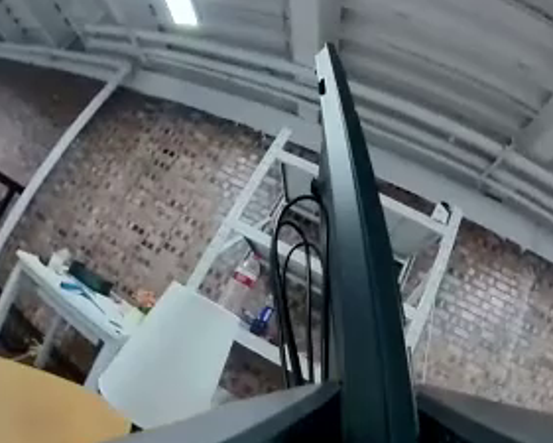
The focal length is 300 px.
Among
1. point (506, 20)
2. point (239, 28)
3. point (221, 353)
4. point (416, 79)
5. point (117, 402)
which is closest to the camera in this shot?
point (117, 402)

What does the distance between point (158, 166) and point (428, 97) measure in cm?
218.3

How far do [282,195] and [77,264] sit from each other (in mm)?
1365

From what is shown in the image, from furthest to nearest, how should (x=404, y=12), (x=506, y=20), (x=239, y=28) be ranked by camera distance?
(x=239, y=28)
(x=404, y=12)
(x=506, y=20)

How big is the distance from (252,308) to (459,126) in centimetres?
171.9

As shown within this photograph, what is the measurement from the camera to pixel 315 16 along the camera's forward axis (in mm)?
1517

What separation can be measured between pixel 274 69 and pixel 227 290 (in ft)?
5.828

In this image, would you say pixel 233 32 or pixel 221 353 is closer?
pixel 221 353

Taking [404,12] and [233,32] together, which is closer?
[404,12]

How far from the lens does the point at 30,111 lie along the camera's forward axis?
2.889 m

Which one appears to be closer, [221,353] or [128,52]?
[221,353]

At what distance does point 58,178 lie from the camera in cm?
246.7

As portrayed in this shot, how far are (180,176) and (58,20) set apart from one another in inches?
120.28

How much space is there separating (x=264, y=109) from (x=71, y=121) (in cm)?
206.1

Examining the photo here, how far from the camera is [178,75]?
2734 mm

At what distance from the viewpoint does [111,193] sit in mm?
2327

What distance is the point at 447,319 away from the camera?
66.97 inches

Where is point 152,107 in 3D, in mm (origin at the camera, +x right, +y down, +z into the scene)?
(-1167, -1085, 2631)

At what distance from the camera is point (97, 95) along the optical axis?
8.430ft

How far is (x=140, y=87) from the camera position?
107.60 inches

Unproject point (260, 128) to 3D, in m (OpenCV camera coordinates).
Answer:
(-0.130, -0.760, 2.391)

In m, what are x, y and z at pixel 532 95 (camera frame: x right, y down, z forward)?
(1.625, -0.840, 1.476)

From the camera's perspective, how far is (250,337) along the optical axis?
3.958 ft
